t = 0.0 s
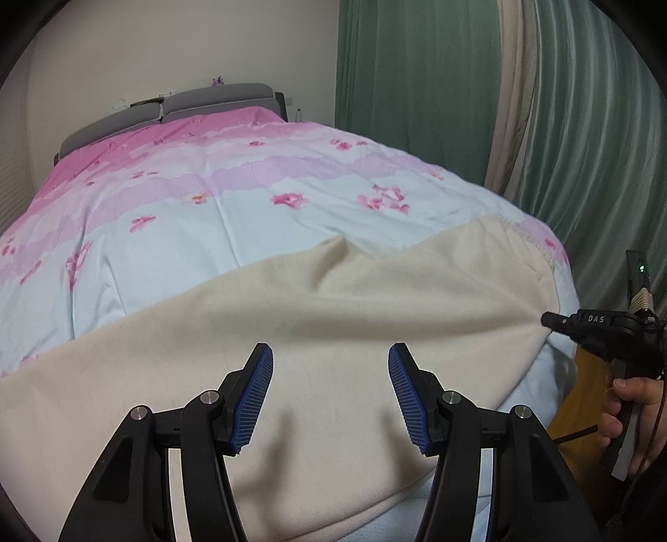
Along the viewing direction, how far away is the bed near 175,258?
26.5 centimeters.
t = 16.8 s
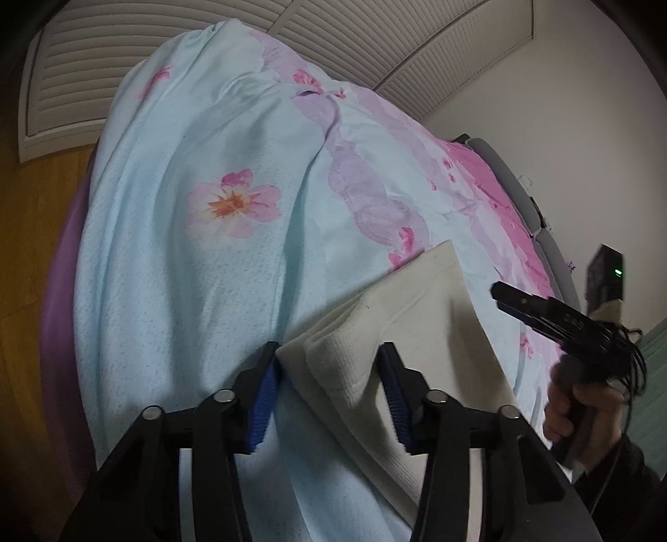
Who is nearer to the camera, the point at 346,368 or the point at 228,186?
The point at 346,368.
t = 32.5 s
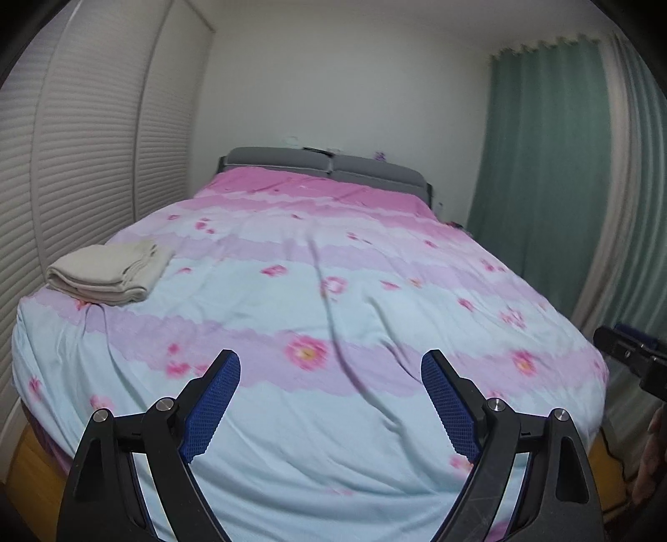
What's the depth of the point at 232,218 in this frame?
89.1 centimeters.
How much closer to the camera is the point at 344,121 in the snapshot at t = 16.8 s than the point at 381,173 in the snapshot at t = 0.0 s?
19.6 centimeters.
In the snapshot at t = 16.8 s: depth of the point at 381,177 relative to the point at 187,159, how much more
15.6 centimeters.
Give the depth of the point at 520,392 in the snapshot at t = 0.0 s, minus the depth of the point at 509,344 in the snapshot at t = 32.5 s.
-33.0 centimeters.
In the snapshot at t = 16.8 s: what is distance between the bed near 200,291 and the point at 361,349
7.8 centimeters.
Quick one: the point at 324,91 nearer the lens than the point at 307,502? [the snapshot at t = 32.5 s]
No.
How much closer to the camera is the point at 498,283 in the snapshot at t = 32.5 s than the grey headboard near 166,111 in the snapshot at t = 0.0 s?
43.8 centimeters.
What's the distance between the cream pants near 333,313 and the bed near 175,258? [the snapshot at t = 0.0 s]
20.2 centimeters.
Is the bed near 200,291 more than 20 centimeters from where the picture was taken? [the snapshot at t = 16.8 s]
No.
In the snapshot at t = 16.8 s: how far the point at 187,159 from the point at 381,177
23.6 centimeters.
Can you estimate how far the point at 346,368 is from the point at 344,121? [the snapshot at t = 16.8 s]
36.3 centimeters.
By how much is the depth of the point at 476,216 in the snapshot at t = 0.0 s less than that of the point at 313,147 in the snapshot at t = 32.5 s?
169.9 centimeters.
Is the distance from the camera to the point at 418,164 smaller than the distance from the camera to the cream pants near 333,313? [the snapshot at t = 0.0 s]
No.
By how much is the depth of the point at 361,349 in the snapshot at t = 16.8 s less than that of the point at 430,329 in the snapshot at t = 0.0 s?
10.1 centimeters.
